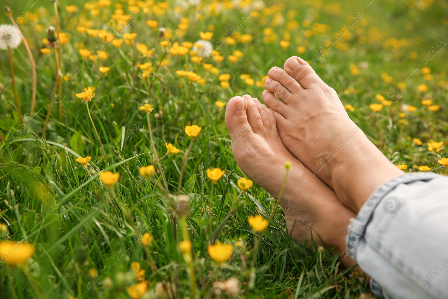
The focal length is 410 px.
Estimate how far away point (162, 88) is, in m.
0.611
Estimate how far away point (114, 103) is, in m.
0.621
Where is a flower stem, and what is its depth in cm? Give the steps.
Position in the image: (30, 59)
Edge pixels: (7, 6), (32, 116)
Apparent size = sqrt((32 - 7)**2 + (116 - 6)**2) = 113 px
Real size ~ 15.0 cm
Distance from the camera = focal length * real size / apparent size = 410 * 15.0 / 113 = 54.4 cm
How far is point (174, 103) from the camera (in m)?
0.617
